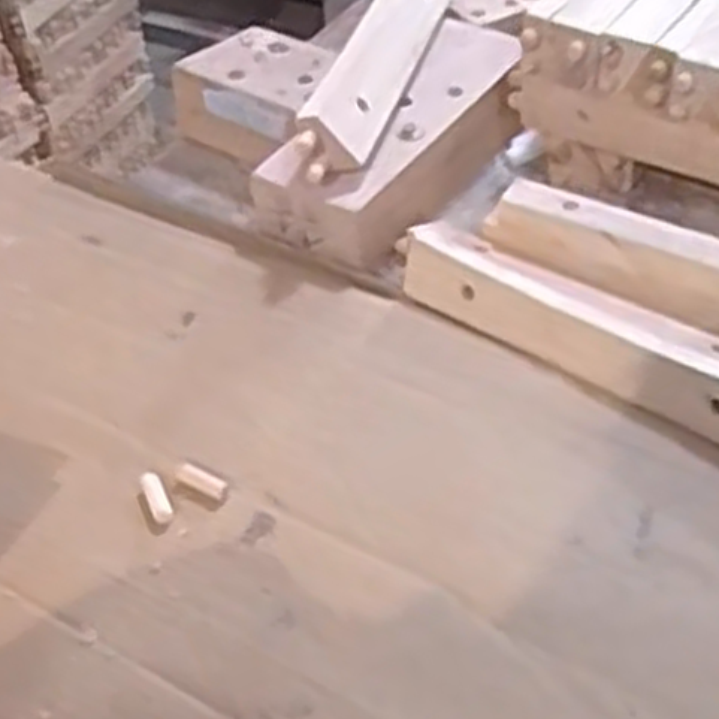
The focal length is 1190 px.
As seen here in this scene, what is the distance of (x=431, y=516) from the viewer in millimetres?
616

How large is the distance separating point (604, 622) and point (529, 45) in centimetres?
38.5

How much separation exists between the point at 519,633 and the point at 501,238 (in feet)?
0.899

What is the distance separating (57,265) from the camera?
773 millimetres

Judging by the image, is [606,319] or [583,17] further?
[583,17]

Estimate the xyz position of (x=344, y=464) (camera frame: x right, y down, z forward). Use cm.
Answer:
(-0.8, 5.7, 64.9)

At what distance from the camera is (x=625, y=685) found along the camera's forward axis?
1.821 ft

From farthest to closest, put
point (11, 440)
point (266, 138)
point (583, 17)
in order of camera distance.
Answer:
point (266, 138), point (583, 17), point (11, 440)

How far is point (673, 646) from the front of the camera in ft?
1.849

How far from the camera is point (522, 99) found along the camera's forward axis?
799 millimetres

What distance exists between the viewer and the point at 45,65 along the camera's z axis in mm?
1785

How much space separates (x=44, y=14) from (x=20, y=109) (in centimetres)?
14.6

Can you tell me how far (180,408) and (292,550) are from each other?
0.414 feet

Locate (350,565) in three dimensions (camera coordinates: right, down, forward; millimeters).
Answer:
(-5, 104, 601)

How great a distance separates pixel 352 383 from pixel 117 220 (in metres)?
0.226

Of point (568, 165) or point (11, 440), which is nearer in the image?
point (11, 440)

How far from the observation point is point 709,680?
0.553 metres

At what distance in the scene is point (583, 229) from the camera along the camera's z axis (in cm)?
72.6

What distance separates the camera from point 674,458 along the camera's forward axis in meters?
0.634

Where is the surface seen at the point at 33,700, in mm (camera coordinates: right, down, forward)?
(-152, 159, 554)

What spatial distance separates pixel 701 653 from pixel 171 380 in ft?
1.091

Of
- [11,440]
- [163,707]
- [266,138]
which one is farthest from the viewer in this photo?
[266,138]

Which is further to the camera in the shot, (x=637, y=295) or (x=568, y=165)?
(x=568, y=165)
